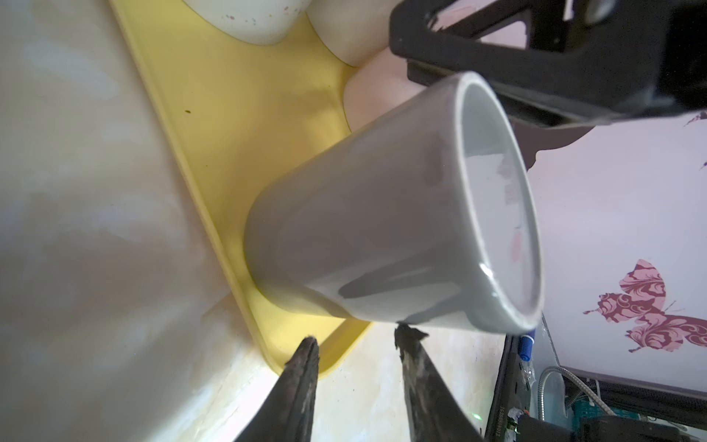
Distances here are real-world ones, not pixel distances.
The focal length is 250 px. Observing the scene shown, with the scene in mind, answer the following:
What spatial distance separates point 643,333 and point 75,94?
75.9 cm

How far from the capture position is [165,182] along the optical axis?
112mm

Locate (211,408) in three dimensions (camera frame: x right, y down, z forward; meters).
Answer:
(-0.065, 0.082, 0.109)

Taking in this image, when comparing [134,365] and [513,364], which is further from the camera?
[513,364]

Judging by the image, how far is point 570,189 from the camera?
0.427m

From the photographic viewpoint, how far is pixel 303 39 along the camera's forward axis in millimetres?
187

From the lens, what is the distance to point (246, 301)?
120 mm

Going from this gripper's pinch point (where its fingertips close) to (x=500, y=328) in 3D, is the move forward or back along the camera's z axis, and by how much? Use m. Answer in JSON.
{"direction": "back", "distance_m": 0.026}

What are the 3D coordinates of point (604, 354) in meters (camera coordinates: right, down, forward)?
(0.496, 0.272, 0.497)

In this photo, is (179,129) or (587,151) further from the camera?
(587,151)

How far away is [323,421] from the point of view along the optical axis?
0.145 metres

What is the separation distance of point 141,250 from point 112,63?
0.251 feet

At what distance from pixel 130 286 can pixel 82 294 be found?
0.013m

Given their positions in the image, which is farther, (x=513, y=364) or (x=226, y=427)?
(x=513, y=364)

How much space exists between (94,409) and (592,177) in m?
0.583

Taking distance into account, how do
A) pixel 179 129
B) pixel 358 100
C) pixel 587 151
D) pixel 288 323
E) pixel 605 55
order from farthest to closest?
1. pixel 587 151
2. pixel 358 100
3. pixel 288 323
4. pixel 179 129
5. pixel 605 55

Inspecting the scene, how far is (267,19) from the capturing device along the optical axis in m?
0.140

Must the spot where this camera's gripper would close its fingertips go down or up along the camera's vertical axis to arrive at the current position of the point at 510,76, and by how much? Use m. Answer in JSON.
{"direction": "up", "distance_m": 0.091}

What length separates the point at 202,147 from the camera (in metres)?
0.123

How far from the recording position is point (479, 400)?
0.280 meters

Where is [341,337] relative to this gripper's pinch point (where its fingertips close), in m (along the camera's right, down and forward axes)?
(-0.009, 0.024, 0.062)

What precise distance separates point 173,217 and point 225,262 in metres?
0.030

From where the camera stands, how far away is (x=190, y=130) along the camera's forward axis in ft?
0.395

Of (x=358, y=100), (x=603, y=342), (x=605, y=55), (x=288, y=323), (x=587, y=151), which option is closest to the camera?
(x=605, y=55)

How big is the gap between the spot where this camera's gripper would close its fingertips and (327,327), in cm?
6.6

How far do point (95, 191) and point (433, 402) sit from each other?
13.7 cm

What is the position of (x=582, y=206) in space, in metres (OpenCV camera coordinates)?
(0.387, -0.006, 0.426)
